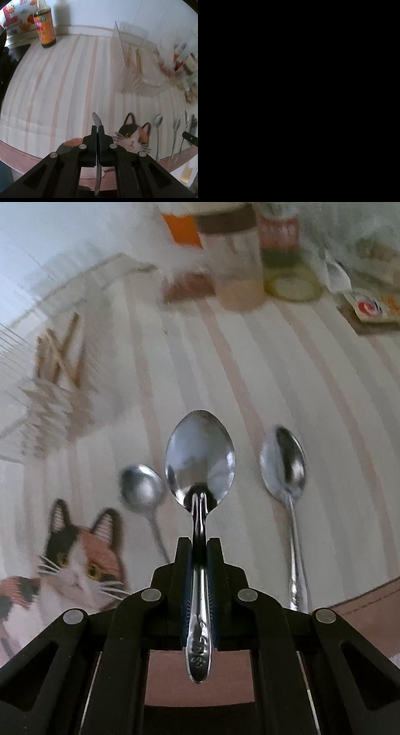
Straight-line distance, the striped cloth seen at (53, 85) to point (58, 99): 2 inches.
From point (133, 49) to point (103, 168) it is 19 inches.
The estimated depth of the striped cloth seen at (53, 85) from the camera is 10 inches.
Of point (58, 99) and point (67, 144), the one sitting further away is point (58, 99).
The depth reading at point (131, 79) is 8 inches.
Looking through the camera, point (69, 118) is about 9 inches away.
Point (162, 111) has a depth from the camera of 11 inches.
